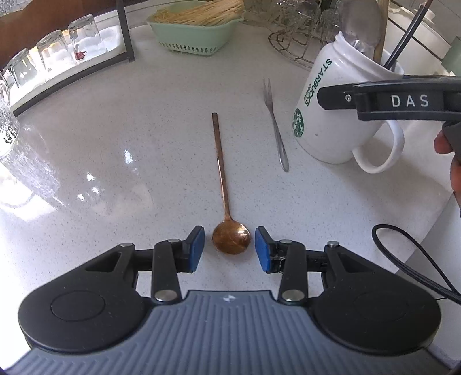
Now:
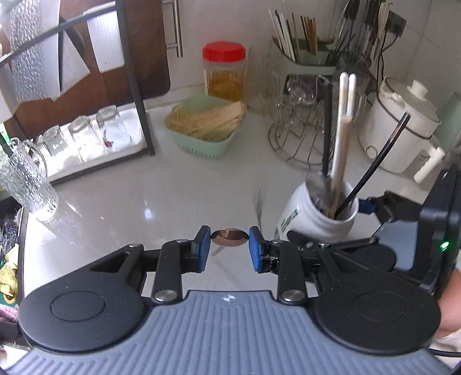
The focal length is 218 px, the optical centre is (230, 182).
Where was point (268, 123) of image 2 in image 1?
[267, 32]
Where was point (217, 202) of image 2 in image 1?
[214, 94]
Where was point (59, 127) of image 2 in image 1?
[28, 50]
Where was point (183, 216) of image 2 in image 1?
[169, 111]
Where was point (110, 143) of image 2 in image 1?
[82, 54]
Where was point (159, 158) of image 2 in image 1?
[140, 62]
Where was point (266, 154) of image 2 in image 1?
[269, 55]
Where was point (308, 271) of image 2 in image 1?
on the gripper
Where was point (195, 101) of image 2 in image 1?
[183, 5]
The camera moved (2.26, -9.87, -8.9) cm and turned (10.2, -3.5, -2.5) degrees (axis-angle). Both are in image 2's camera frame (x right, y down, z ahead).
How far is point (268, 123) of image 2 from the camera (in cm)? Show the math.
Match in image 1: (267, 32)
Lens distortion: too large to triangulate
Depth ≈ 50.4 cm
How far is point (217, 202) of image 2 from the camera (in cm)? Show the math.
Match in image 1: (214, 94)
Lens distortion: too large to triangulate
Depth ≈ 36.6 cm
